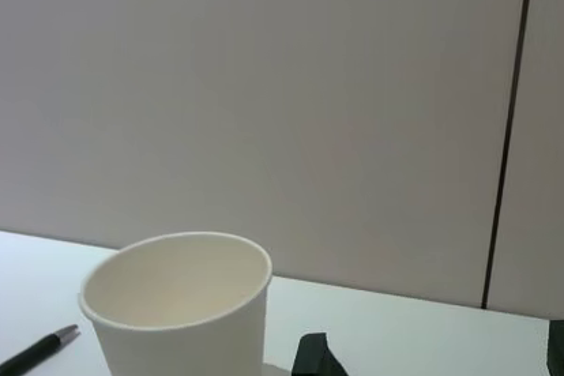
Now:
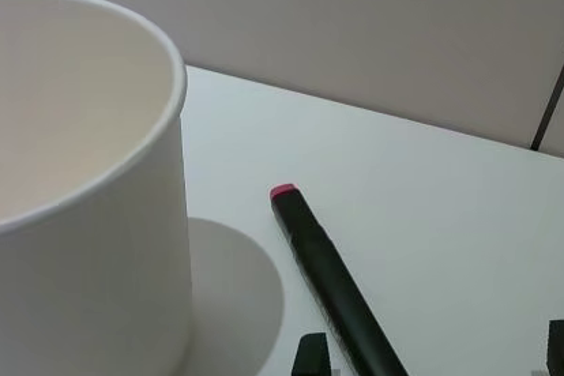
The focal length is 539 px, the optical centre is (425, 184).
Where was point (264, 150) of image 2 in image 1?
[300, 319]
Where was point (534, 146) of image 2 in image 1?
[482, 305]
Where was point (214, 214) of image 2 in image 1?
[269, 360]
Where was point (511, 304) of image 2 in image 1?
out of view
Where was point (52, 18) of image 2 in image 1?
[205, 244]
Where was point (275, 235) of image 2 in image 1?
hidden
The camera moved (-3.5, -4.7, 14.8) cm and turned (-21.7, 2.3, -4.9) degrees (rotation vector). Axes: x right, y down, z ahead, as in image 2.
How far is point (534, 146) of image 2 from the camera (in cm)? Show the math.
Same point in image 1: (482, 305)
Lens distortion: small
With the camera's turn undone = (482, 305) rotated by (21.7, -2.3, 4.9) degrees = (458, 102)
Shift in x = 458 - 534 = -76 px
Pixels from centre = 458 - 425 = 33 px
Depth = (focal length · move right - pixels from centre · move ahead) / shift = (539 · (-3.5) - 33 · 14.8) / (-76) = (-1886.5 - 488.4) / (-76) = -2374.9 / (-76) = 31.2 cm
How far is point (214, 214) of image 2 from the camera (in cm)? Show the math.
Same point in image 1: (269, 360)
Lens distortion: small
With the camera's turn undone = (269, 360) rotated by (21.7, -2.3, 4.9) degrees = (247, 137)
Shift in y = 137 - 214 = -77 px
Pixels from centre = 137 - 184 = -47 px
Depth = (focal length · move down - pixels from centre · move ahead) / shift = (539 · (-4.7) - (-47) · 14.8) / (-77) = (-2533.3 - (-695.6)) / (-77) = -1837.7 / (-77) = 23.9 cm
